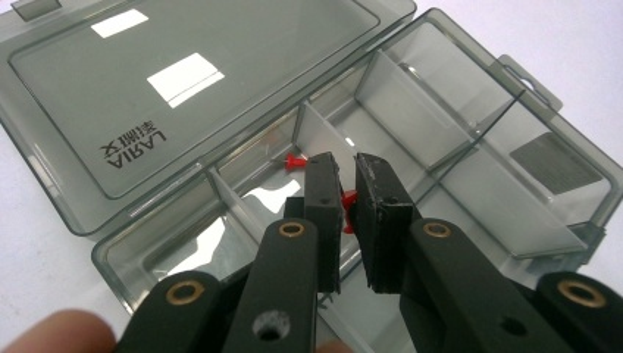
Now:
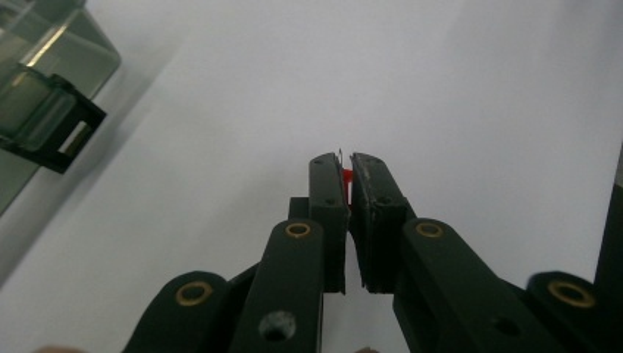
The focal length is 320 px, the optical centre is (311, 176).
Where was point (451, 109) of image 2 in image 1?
out of view
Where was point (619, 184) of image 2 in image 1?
out of view
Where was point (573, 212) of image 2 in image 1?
out of view
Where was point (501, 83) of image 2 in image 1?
out of view
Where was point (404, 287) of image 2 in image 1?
on the gripper
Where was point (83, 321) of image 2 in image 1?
out of view
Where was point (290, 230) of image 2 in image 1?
on the gripper
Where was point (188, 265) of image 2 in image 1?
out of view
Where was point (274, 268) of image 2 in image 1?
on the gripper
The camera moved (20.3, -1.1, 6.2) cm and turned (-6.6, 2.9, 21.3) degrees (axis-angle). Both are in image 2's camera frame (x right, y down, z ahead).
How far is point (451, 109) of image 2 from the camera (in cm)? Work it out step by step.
Match in image 1: out of view, so can't triangulate
Depth ≈ 14.1 cm
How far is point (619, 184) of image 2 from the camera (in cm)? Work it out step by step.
Match in image 1: out of view, so can't triangulate
Depth ≈ 13.9 cm
